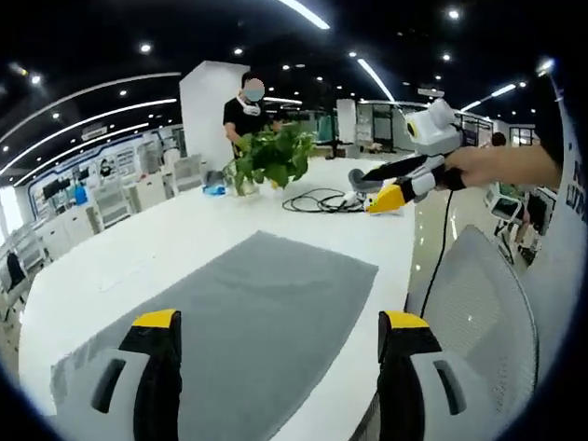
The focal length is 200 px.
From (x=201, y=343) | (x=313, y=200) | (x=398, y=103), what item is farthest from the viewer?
(x=398, y=103)

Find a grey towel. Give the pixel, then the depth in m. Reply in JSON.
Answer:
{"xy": [258, 314], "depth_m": 0.300}

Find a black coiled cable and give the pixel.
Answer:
(319, 200)

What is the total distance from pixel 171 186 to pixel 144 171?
0.827 metres

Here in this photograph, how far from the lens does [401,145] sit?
5.182 meters

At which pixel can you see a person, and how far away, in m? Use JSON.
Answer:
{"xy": [247, 114], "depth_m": 1.509}

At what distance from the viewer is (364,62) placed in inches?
123.76

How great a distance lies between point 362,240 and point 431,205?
291.7 cm

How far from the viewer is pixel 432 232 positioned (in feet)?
6.274

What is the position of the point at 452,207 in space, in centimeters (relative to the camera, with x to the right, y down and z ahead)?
(253.7, -22.0, 239.7)

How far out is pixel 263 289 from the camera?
35.5 cm

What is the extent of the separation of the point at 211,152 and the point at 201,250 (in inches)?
121.02

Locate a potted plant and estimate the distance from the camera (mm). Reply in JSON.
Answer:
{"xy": [272, 156], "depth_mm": 702}

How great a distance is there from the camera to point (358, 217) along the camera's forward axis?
23.83 inches

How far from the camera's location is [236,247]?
49.3 cm

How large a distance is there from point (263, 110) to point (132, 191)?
1.994 metres

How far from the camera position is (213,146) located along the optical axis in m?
3.004

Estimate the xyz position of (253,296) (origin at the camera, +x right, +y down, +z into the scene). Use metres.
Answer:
(-0.073, 0.140, 0.337)

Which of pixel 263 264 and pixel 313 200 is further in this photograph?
pixel 313 200

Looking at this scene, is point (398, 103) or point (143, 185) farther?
point (398, 103)

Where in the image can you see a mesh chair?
[472, 296]

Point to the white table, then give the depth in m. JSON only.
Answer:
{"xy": [137, 258], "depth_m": 0.454}

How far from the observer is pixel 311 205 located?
0.715 metres
